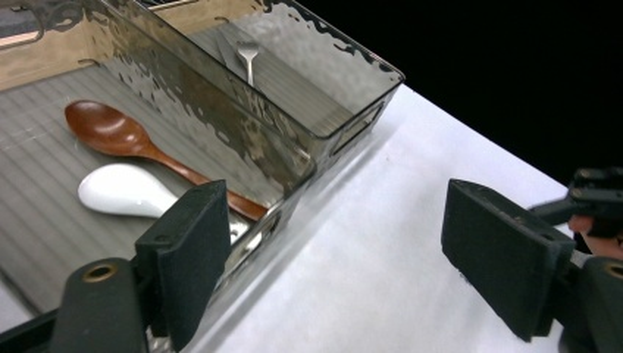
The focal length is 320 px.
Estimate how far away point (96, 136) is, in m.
0.242
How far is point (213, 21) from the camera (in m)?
0.419
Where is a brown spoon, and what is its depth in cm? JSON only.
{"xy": [118, 133], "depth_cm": 24.9}
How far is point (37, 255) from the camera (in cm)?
19.8
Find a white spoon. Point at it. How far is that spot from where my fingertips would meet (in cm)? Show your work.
Where the fingertips would meet: pixel (338, 198), depth ≈ 11.4 cm
White spoon: pixel (122, 193), depth ≈ 22.3 cm
Forward = object depth - fingertip depth = 22.3 - 11.4 = 10.9 cm
Right of the fingertips ≈ -14.2 cm
Down from the fingertips ≈ 0.4 cm
Total distance = sqrt(forward^2 + right^2 + down^2) = sqrt(10.9^2 + (-14.2)^2 + 0.4^2) = 17.9 cm
